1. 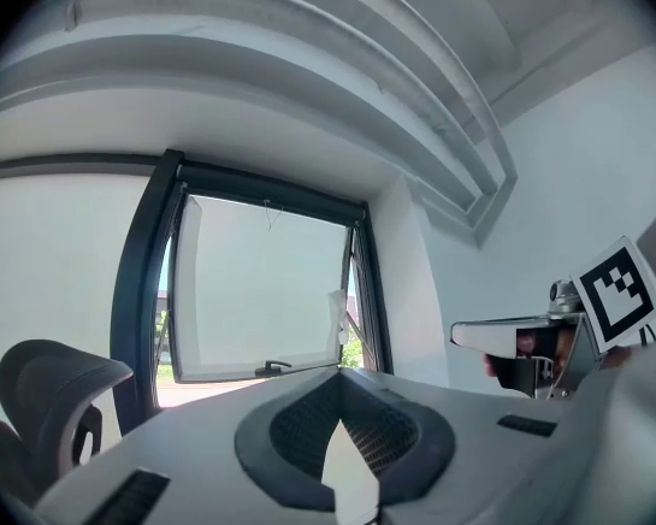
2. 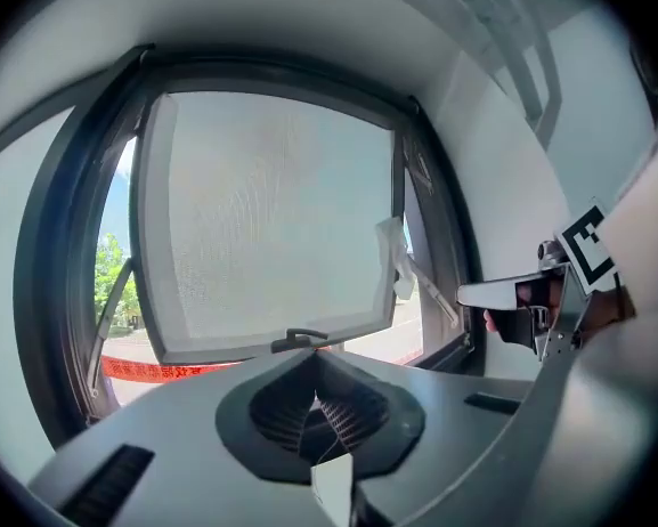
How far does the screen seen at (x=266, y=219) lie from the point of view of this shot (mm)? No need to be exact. Maybe 425 mm.
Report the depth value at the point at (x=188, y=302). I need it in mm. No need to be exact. The depth is 369 mm.
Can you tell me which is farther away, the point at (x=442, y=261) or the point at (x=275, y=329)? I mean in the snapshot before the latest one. The farther one is the point at (x=275, y=329).
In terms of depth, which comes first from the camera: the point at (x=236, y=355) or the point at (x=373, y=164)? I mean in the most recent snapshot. The nearer one is the point at (x=236, y=355).
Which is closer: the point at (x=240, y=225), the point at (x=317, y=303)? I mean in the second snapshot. That's the point at (x=240, y=225).
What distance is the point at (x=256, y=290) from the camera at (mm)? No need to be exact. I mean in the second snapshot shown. It's about 444 mm away.
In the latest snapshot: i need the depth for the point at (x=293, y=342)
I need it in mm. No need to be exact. I'd estimate 487 mm.
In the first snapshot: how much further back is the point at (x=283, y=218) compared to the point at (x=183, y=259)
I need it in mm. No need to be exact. Estimated 208 mm.
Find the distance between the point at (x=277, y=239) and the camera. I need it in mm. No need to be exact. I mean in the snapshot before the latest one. Looks like 822 mm.
